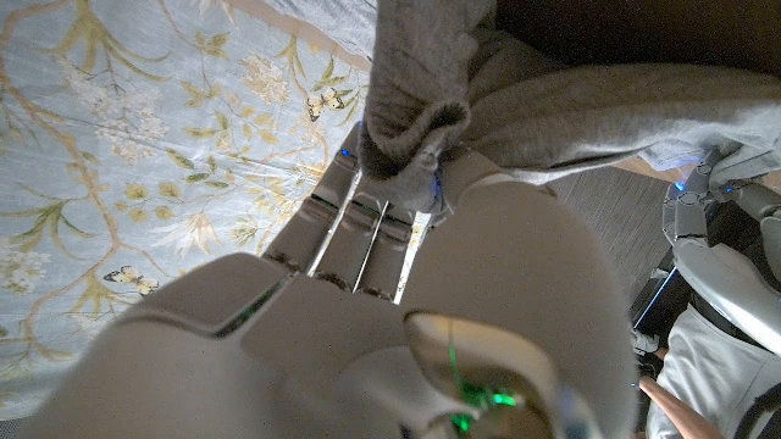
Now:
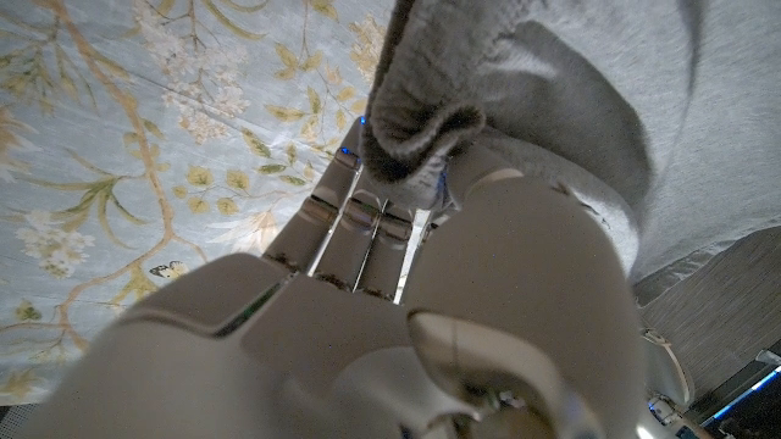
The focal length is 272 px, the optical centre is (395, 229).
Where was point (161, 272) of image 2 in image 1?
[114, 277]
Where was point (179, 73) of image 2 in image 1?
[106, 113]
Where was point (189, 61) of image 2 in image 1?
[113, 103]
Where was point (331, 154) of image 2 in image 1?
[246, 159]
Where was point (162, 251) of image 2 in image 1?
[113, 259]
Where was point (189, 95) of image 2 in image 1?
[117, 128]
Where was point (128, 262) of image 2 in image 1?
[83, 272]
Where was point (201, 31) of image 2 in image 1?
[120, 80]
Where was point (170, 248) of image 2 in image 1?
[119, 255]
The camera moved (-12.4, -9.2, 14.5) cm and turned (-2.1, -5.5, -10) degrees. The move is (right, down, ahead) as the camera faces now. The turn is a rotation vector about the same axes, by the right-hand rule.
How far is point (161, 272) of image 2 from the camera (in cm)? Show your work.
Match in image 1: (114, 277)
Lens distortion: small
With the camera's turn undone = (114, 277) rotated by (2.1, 5.5, 10) degrees = (161, 220)
Parallax in y = 220 - 272 = -52 px
Pixels from centre = 220 - 229 = -9 px
Depth = (focal length * move down - pixels from centre * move ahead) / parallax = (272 * (-9.2) - (-9) * 14.5) / (-52) = (-2502.4 - (-130.5)) / (-52) = -2371.9 / (-52) = 45.6 cm
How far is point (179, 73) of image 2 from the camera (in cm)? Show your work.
Match in image 1: (106, 113)
Lens distortion: small, but non-square pixels can throw off triangulation
Estimated depth: about 33.8 cm
